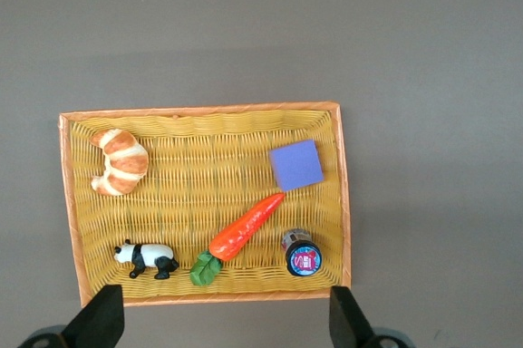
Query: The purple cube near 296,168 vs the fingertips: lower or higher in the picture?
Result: Higher
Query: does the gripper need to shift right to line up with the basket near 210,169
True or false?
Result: False
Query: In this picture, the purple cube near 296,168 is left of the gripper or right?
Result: Right
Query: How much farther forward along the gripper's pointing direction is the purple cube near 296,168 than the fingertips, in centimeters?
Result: 33.4 cm
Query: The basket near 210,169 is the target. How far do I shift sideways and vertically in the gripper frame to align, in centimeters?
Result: 5.0 cm to the left / 3.5 cm up
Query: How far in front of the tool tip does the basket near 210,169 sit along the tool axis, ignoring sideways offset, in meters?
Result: 0.395 m
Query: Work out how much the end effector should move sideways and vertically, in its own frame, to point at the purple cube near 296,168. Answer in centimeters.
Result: 7.7 cm to the right / 4.2 cm up
